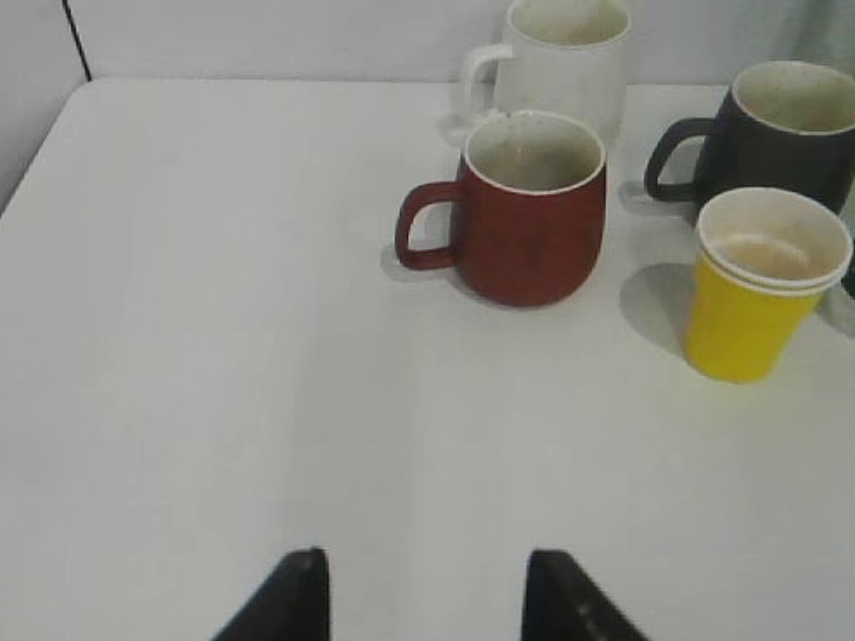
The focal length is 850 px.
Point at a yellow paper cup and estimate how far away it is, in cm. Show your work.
Pixel: (760, 286)
Edge pixels: (760, 377), (779, 189)
Size in the image = sqrt((779 - 760)^2 + (377 - 189)^2) = 189 px
Real size ≈ 9.6 cm
Depth = focal length * real size / size in the image = 850 * 9.6 / 189 = 43.2 cm
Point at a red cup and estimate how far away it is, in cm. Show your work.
Pixel: (518, 208)
Edge pixels: (475, 291), (548, 113)
Size in the image = sqrt((548 - 475)^2 + (291 - 113)^2) = 192 px
Real size ≈ 10.9 cm
Depth = focal length * real size / size in the image = 850 * 10.9 / 192 = 48.3 cm
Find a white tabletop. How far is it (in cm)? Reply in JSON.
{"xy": [165, 347], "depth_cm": 47.7}
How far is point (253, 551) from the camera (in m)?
0.389
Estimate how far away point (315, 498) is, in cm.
40.9
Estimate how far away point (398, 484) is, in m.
0.414
